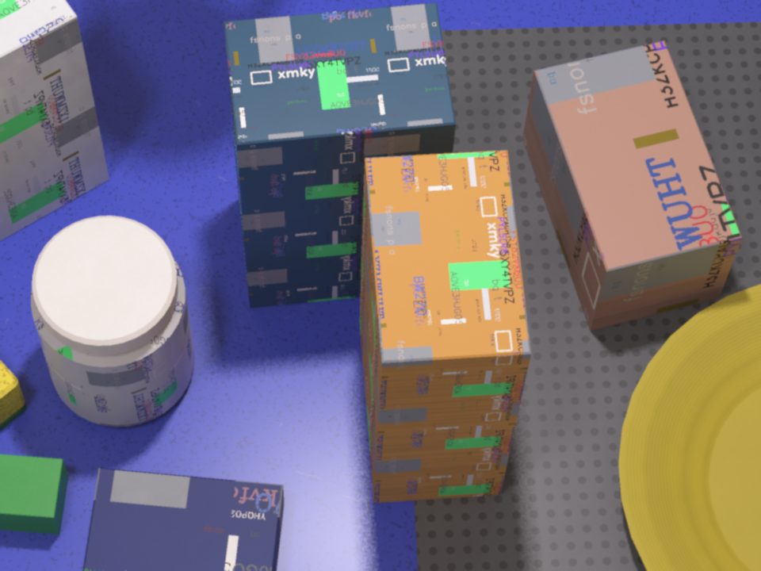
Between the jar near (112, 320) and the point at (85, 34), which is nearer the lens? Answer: The jar near (112, 320).
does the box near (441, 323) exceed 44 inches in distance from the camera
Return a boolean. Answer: False
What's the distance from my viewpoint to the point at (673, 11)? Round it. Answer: 46 inches.
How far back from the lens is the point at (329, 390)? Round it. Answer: 42 inches.
